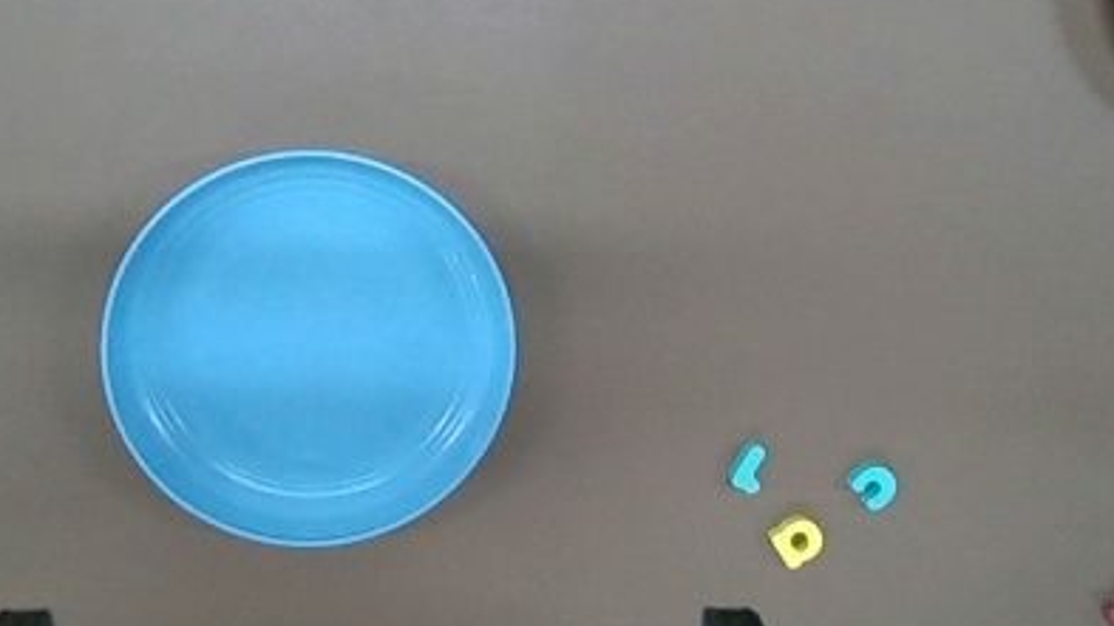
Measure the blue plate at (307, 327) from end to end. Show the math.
Real size ≈ 19.8 cm
Endpoints: (103, 348), (514, 348)
Apparent size = 514 - 103 = 411 px
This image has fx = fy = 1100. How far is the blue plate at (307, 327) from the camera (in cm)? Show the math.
Distance from the camera = focal length × real size / apparent size = 1100 × 19.8 / 411 = 53.0 cm
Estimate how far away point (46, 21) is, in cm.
51.5
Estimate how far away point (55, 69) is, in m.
0.519
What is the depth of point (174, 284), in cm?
53.7
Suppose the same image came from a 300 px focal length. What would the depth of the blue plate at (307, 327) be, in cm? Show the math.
Distance from the camera = focal length × real size / apparent size = 300 × 19.8 / 411 = 14.5 cm
